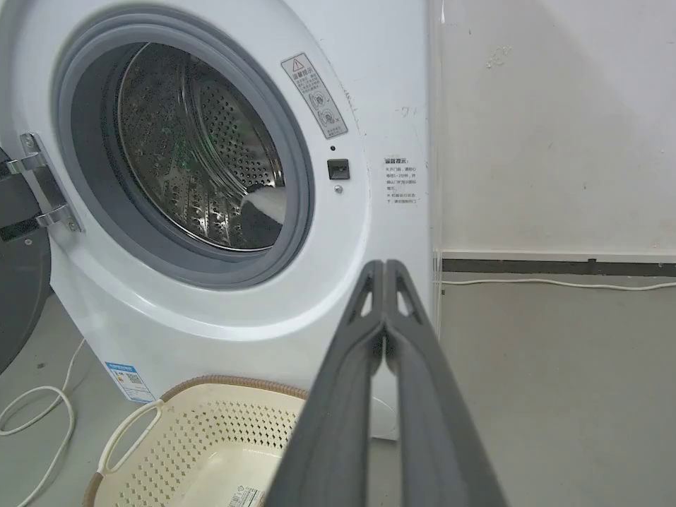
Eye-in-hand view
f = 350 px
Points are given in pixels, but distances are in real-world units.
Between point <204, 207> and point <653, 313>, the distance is 101 centimetres.
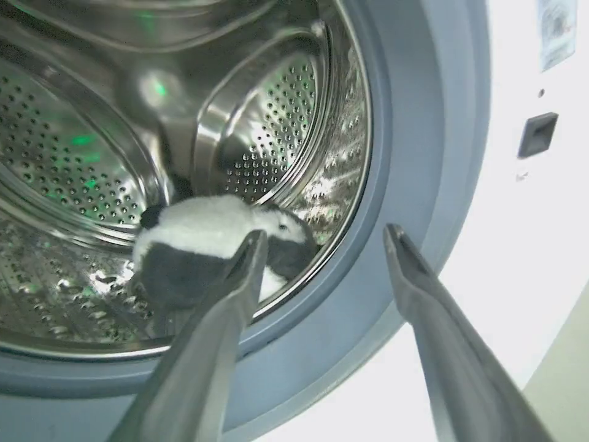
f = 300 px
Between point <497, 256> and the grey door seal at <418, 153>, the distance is 11 centimetres.
